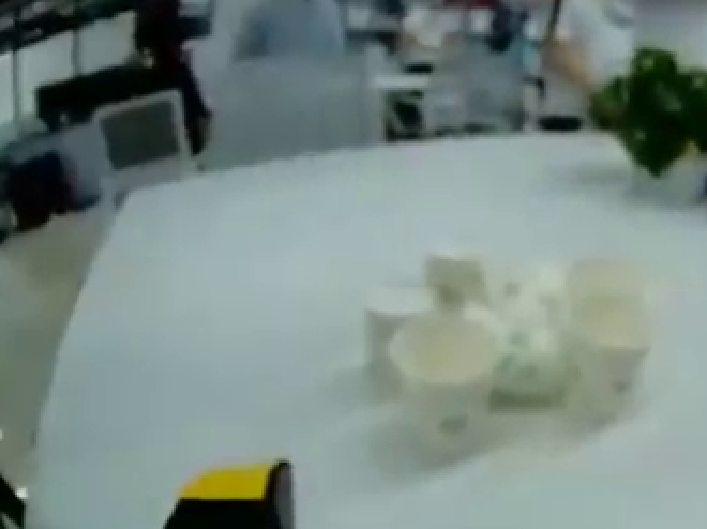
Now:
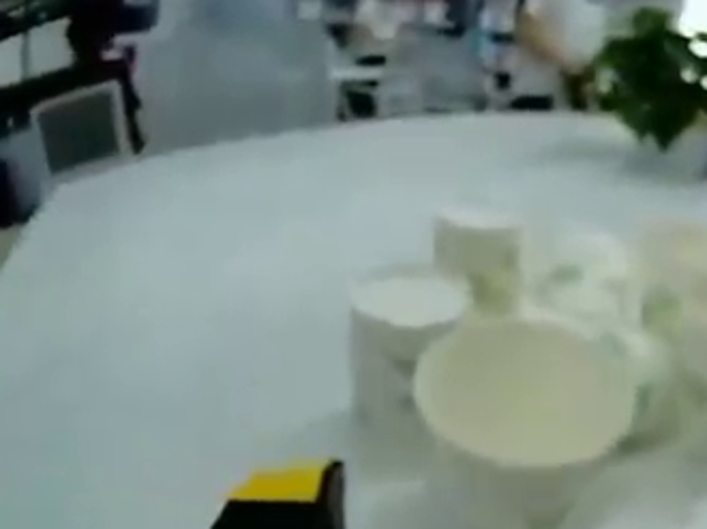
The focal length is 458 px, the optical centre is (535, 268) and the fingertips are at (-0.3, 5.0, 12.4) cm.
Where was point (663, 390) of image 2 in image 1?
[550, 369]
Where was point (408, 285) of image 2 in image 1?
[396, 292]
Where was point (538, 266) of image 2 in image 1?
[498, 282]
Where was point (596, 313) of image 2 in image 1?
[525, 317]
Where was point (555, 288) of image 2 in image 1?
[505, 297]
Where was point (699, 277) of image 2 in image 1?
[596, 296]
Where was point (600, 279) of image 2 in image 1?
[534, 294]
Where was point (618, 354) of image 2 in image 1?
[516, 344]
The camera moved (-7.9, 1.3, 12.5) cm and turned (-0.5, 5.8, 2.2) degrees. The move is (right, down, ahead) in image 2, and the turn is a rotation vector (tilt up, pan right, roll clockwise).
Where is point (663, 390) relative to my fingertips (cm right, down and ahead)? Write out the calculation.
In image 1: (550, 369)
Lens distortion: small
Without the rotation = (550, 369) rotated by (0.5, -5.8, -2.2) degrees = (507, 365)
Disparity in x = 507 − 663 = -156 px
Pixels from centre = 507 − 535 = -28 px
Depth = (focal length × move right − pixels from centre × move ahead) / disparity = (458 × (-7.9) − (-28) × 12.5) / (-156) = (-3618.2 − (-350)) / (-156) = -3268.2 / (-156) = 20.9 cm
Right of the camera ≈ 6.2 cm
Down from the camera ≈ 5.9 cm
From the fingertips = (right, down, depth) − fingertips = (6.2, 5.9, 20.9) − (-0.3, 5.0, 12.4) = (6.5, 0.9, 8.5) cm
Between the fingers? no
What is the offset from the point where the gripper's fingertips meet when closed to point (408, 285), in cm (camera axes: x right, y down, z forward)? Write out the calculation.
In image 1: (396, 292)
Lens distortion: too large to triangulate
Depth by eye ≈ 19.3 cm
Right of the camera = (x − centre x) × depth / focal length = (408 − 535) × 19.3 / 458 = -5.4 cm
Down from the camera = (y − centre y) × depth / focal length = (285 − 268) × 19.3 / 458 = 0.7 cm
From the fingertips = (right, down, depth) − fingertips = (-5.4, 0.7, 19.3) − (-0.3, 5.0, 12.4) = (-5.1, -4.3, 6.9) cm
Between the fingers? no
